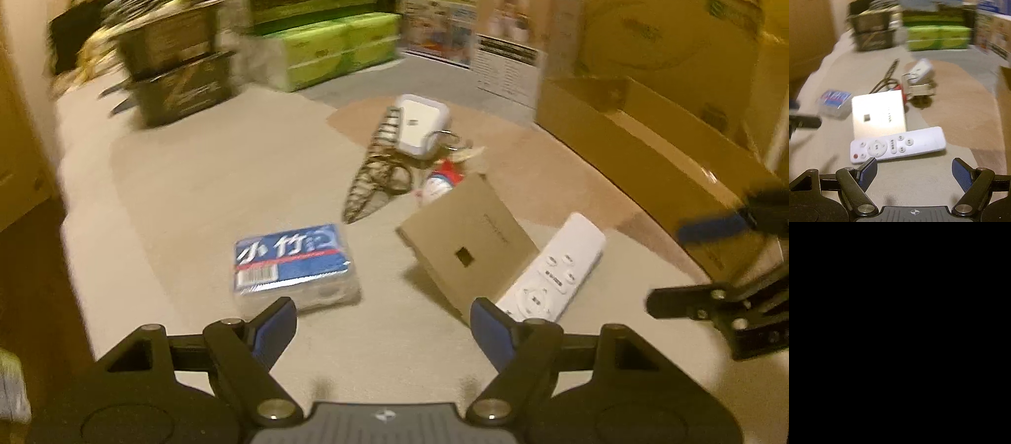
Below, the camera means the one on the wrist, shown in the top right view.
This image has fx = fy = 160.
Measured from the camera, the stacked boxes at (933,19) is 61 cm away.
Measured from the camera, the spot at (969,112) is 31 cm away.
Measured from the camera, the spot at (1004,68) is 33 cm away.
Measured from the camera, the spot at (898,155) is 23 cm away.
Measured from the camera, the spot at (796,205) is 5 cm away.
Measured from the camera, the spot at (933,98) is 35 cm away.
